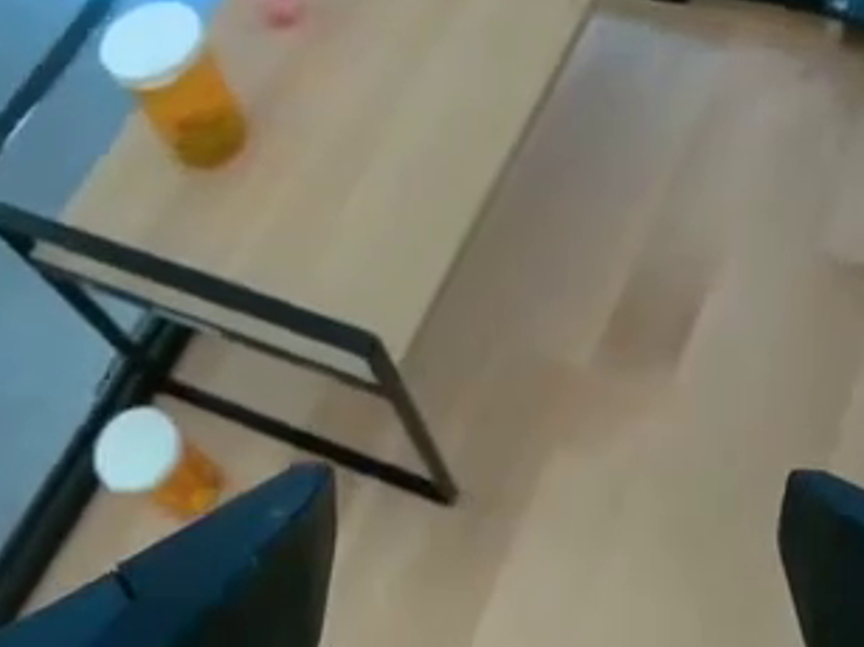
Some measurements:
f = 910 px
Operator: Tell me how wide the small orange bottle at (x=153, y=462) is. Tell me briefly.
Robot: 1.5in or so.
Operator: Hey, how wide's the orange medicine bottle at (x=161, y=63)? Tell me briefly.
Robot: About 1.5in, judging by the image.
Operator: Which is closer to the camera if you compare the small orange bottle at (x=153, y=462) and the orange medicine bottle at (x=161, y=63)? Answer in a sentence.
Robot: The orange medicine bottle is the nearer one.
